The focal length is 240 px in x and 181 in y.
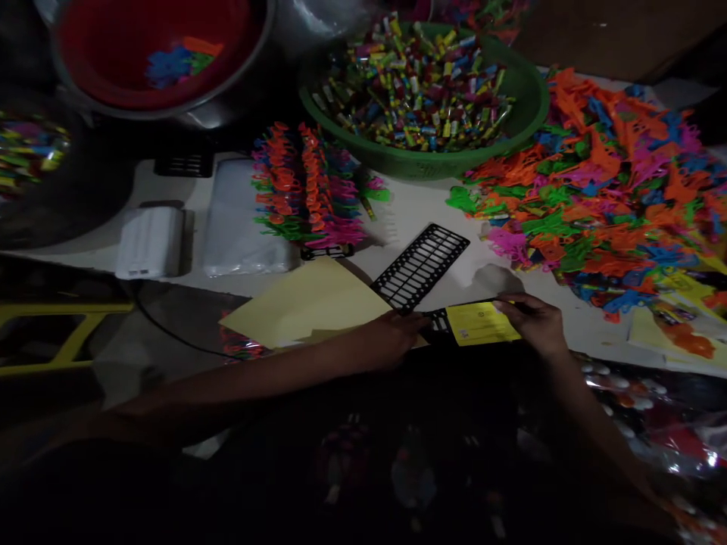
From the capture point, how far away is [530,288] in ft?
1.194

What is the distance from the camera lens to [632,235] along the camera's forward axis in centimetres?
34.0

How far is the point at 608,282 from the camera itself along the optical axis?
33.1cm

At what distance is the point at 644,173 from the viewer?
0.333 m

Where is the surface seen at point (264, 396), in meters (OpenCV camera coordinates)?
(-0.086, 0.147, 0.231)

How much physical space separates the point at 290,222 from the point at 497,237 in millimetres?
320

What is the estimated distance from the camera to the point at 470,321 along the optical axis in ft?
1.112

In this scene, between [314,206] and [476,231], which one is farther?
[476,231]

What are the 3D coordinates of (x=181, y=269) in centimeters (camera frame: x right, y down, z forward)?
(-27.7, -0.6, 42.3)

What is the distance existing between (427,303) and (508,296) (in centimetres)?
12.1

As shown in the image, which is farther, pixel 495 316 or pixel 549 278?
pixel 549 278

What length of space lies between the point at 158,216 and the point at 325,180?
0.289 metres

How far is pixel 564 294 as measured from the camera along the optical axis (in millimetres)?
352

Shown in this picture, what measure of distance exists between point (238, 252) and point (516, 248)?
0.443m

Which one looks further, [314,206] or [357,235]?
[357,235]

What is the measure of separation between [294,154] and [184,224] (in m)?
0.247

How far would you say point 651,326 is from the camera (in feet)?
1.056

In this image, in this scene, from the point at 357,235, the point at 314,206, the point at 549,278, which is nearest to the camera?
the point at 314,206

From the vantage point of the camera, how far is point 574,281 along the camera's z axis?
34.0cm

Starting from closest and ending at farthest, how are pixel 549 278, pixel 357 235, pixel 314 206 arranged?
pixel 314 206, pixel 357 235, pixel 549 278

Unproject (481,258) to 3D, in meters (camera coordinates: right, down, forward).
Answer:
(0.204, -0.031, 0.386)

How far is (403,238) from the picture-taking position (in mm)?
411

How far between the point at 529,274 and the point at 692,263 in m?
0.288
